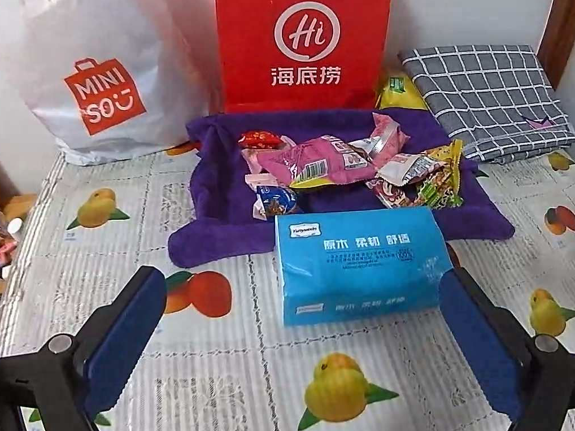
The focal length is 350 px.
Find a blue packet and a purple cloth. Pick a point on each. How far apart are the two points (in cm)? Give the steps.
Blue packet: pixel (369, 261), depth ≈ 28.0 cm
Purple cloth: pixel (225, 229), depth ≈ 32.9 cm
Offset in the image plane ≈ 13.2 cm
Depth offset = 32.9 - 28.0 = 4.9 cm
Distance = sqrt(offset in the image plane^2 + depth offset^2) = sqrt(13.2^2 + 4.9^2) = 14.1 cm
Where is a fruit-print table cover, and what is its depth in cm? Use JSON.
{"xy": [212, 427], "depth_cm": 21.5}
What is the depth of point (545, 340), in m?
0.064
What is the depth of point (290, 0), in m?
0.384
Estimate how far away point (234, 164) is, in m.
0.449
